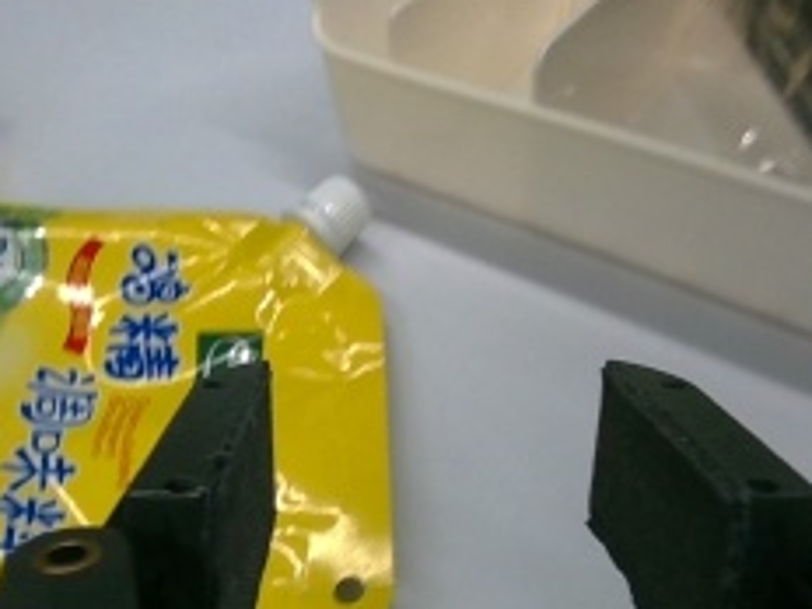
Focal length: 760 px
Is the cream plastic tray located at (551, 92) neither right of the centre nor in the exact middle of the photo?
no
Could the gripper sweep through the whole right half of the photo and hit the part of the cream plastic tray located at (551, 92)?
yes
